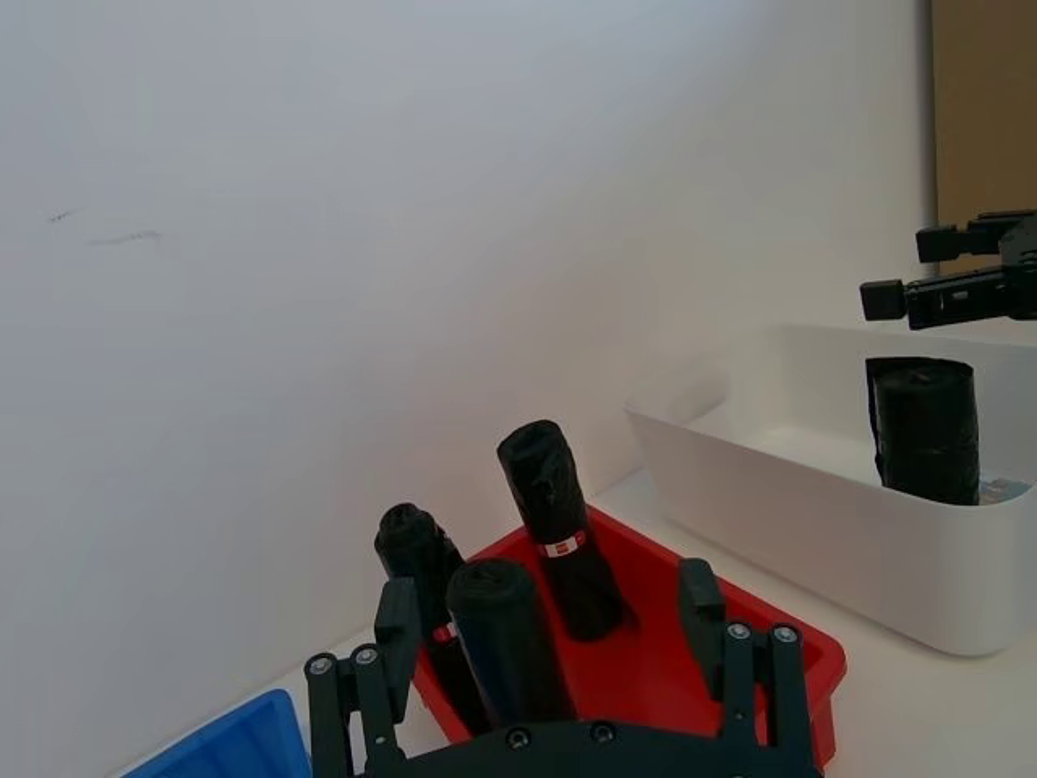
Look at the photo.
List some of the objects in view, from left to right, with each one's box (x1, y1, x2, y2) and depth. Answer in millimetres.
blue plastic bin: [123, 689, 311, 778], 392 mm
black plastic bag roll: [374, 504, 489, 734], 355 mm
red plastic bin: [415, 507, 846, 765], 418 mm
black plastic bag roll: [447, 559, 575, 728], 274 mm
black plastic bag roll: [497, 420, 624, 640], 394 mm
white plastic bin: [627, 326, 1037, 655], 620 mm
black plastic bag roll: [867, 357, 980, 506], 335 mm
brown cardboard: [932, 0, 1037, 224], 701 mm

